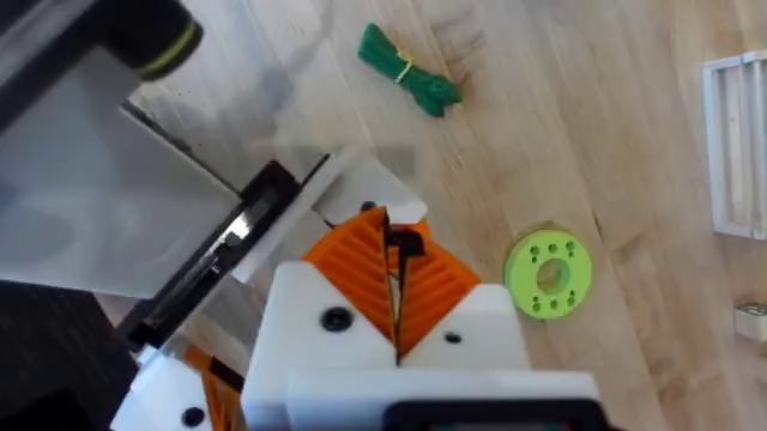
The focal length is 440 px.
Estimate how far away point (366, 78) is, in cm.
39.0
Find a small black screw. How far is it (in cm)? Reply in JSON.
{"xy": [337, 321], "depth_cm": 14.2}
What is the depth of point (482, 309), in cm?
15.8
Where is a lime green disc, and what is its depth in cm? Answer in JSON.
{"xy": [547, 267], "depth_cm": 44.5}
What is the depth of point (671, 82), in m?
0.46
